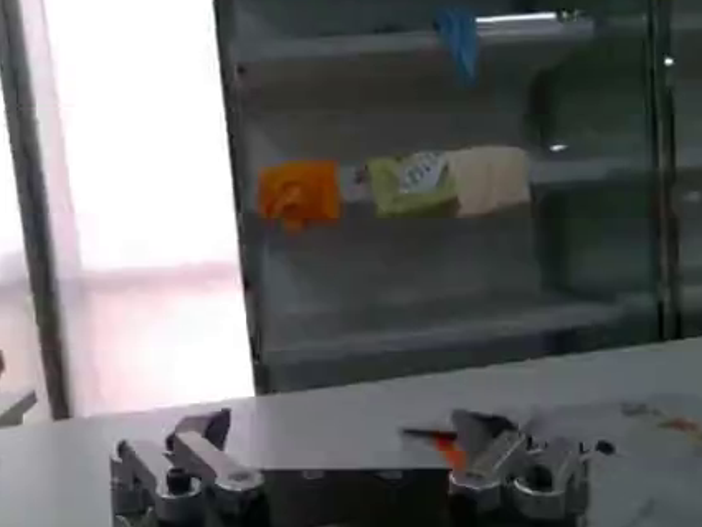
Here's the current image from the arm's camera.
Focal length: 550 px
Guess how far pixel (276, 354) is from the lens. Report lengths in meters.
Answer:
1.242 m
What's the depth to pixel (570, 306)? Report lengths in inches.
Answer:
58.2 in
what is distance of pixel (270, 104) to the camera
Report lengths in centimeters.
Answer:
160.0 cm
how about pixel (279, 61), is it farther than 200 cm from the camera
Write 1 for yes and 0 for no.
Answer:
0
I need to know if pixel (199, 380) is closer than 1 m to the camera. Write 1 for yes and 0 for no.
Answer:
0
